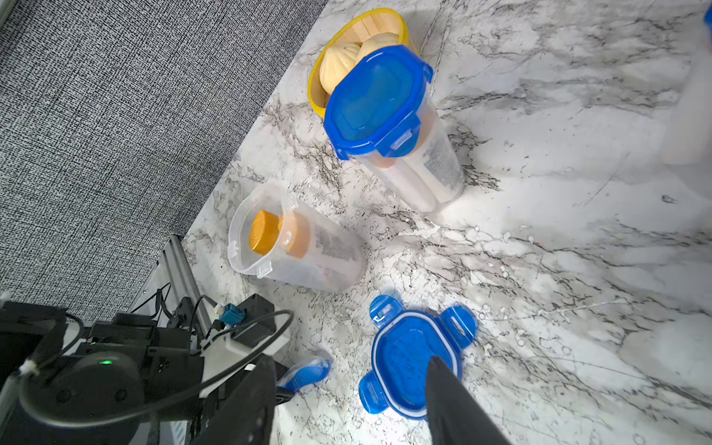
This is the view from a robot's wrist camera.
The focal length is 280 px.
(1) How far does the camera sit from point <130, 217>?
Solution: 0.625 meters
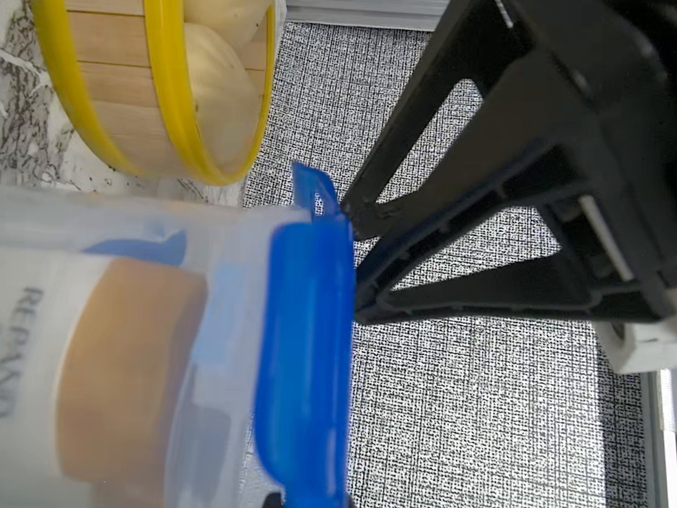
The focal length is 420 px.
(2) How far does the camera sit from point <584, 172>?
Solution: 0.080 meters
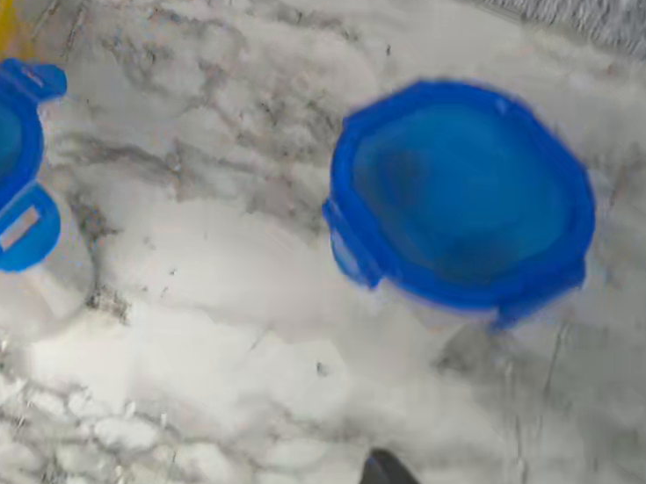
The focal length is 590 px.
(3) How far does the camera sit from point <279, 75>?
Solution: 0.432 meters
